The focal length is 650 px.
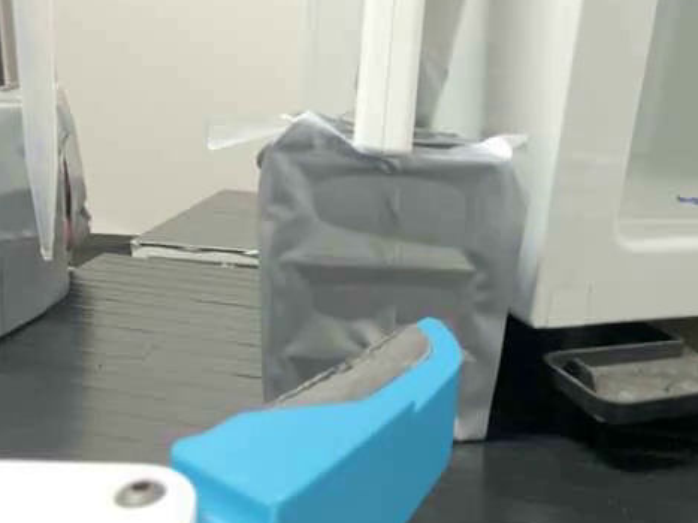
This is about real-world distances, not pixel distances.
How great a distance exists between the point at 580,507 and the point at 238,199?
1.723 feet

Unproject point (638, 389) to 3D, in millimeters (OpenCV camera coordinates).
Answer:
(113, 50, 257)

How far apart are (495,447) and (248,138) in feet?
0.52

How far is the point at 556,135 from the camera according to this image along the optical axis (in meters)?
0.24

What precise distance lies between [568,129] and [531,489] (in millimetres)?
130

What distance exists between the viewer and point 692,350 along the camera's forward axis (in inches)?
11.86

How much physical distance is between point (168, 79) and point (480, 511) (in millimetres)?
1011

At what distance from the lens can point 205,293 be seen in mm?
401

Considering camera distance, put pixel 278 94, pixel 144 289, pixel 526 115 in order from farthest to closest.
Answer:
pixel 278 94 > pixel 144 289 > pixel 526 115

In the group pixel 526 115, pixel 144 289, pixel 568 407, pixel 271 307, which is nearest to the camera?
pixel 271 307

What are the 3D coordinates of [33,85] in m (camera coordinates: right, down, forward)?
(-0.117, -0.065, 0.243)

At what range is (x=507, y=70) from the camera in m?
0.27

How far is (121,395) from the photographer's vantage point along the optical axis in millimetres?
281

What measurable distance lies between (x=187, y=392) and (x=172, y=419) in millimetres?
23

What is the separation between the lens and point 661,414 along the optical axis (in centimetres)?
23.7

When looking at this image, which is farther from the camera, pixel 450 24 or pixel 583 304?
pixel 450 24

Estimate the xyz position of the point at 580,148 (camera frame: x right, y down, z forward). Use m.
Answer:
(0.087, -0.043, 0.245)

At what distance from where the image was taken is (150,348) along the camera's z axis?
325mm

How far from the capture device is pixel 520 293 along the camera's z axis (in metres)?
0.26

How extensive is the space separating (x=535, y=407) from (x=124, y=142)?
1.01 metres

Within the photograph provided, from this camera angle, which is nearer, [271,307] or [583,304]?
[271,307]

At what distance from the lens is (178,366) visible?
0.31 m

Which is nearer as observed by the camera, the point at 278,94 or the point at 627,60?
the point at 627,60
